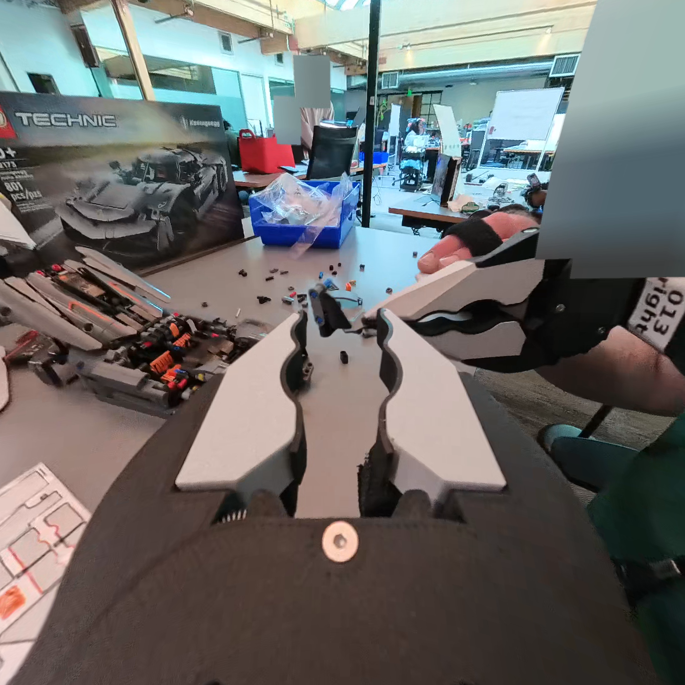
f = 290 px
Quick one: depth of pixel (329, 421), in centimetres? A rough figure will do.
In this image, the depth of pixel (329, 421) is roughly 27 cm.
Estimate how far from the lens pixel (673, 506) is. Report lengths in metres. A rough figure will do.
Seen from the camera, pixel (673, 506) lies at a depth of 0.20 m.
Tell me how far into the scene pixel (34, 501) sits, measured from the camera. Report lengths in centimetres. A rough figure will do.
The z-distance from the camera to pixel (34, 501) is 21 cm.
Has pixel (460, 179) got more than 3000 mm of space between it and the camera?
No.
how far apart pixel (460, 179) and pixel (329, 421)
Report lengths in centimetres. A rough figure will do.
Measured in 3D, the distance from pixel (460, 179) to pixel (329, 421) is 229 cm.
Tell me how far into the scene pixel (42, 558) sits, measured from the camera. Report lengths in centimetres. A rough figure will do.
The estimated depth of pixel (42, 558) from the camera is 18 cm.
